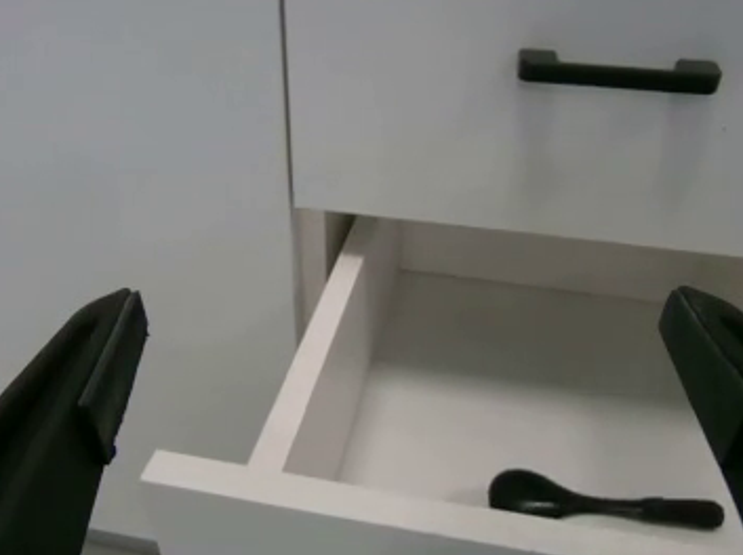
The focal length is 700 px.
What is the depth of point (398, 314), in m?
0.64
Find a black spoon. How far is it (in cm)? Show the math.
Location: (525, 495)
Edge pixels: (489, 485), (719, 524)
Size in pixels = √((719 − 489)² + (524 − 485)²) = 233 px
True size ≈ 16.0 cm
Depth = focal length × true size ÷ size in pixels = 700 × 16.0 ÷ 233 = 48.1 cm
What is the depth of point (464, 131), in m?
0.41
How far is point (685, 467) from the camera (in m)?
0.53
